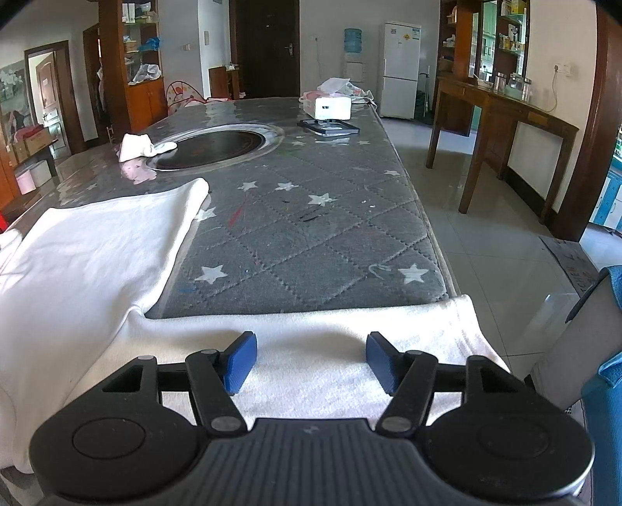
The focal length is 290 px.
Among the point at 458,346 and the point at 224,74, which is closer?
the point at 458,346

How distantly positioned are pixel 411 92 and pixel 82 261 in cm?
412.6

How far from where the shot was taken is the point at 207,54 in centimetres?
285.3

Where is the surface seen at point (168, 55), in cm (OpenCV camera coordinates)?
(-184.5, -277.3, 264.5)

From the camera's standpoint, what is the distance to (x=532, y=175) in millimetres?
1682

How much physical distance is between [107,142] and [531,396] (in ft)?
15.566

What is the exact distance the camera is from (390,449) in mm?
47

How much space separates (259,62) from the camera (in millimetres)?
3537

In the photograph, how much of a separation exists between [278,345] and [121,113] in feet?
11.950

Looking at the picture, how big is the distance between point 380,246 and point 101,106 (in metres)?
4.497

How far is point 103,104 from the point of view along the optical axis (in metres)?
2.511

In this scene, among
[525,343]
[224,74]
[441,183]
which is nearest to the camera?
[525,343]

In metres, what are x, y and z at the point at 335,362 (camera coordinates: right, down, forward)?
(0.014, 0.053, 0.160)

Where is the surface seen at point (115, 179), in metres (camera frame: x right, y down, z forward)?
(-0.335, -0.155, 0.396)

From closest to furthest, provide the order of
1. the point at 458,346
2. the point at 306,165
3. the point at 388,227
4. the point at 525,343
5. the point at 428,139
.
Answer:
1. the point at 458,346
2. the point at 388,227
3. the point at 306,165
4. the point at 525,343
5. the point at 428,139

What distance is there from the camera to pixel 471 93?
1264 millimetres

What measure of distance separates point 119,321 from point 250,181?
0.775ft

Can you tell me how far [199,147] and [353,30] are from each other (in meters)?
4.092

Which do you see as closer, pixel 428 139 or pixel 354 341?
pixel 354 341

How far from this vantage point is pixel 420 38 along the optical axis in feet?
8.796

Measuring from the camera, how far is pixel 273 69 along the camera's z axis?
360.1 cm

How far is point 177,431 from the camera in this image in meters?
0.050

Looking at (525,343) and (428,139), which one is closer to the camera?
(525,343)
